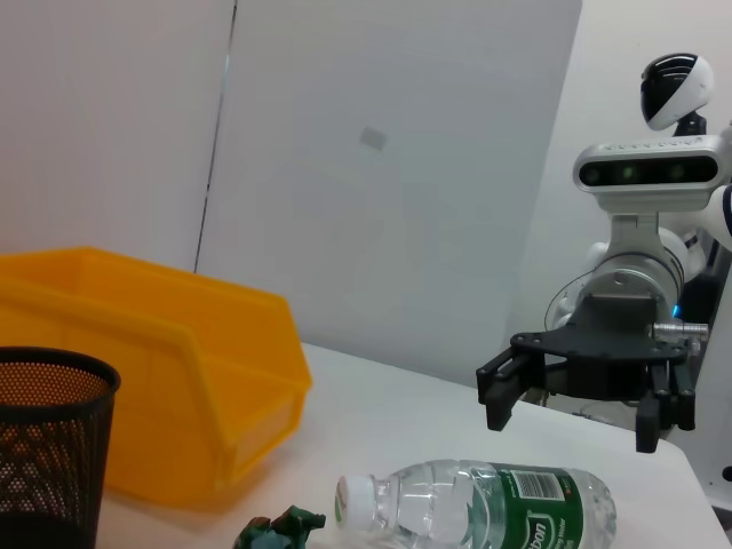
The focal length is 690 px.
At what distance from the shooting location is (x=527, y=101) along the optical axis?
79.5cm

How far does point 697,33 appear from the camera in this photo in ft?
6.646

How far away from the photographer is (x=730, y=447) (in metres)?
2.107

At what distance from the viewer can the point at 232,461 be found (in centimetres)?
41.5

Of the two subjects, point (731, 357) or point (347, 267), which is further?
point (731, 357)

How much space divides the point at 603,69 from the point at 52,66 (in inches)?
71.97

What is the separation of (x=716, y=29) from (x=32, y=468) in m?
2.225

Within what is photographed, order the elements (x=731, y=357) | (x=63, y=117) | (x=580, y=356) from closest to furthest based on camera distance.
(x=580, y=356)
(x=63, y=117)
(x=731, y=357)

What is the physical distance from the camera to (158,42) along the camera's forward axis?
699 millimetres

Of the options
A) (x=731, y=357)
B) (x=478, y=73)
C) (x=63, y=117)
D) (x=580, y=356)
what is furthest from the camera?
(x=731, y=357)

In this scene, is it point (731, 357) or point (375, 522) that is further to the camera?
point (731, 357)

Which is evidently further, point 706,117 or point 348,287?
point 706,117

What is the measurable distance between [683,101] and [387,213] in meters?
1.373

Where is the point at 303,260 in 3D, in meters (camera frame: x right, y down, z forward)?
(-0.068, -0.021, 0.860)

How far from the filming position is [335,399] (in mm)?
673

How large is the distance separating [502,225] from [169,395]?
50.8 cm

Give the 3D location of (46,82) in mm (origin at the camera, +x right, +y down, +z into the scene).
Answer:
(-248, -155, 561)

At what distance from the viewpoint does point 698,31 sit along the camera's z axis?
2.025 m

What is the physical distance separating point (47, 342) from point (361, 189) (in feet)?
1.542

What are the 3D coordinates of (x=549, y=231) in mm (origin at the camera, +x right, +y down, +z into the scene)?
(577, -138, 2110)

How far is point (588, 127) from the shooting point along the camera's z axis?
2.071 m

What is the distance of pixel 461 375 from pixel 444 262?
139 millimetres

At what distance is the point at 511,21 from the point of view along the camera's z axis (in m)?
0.787
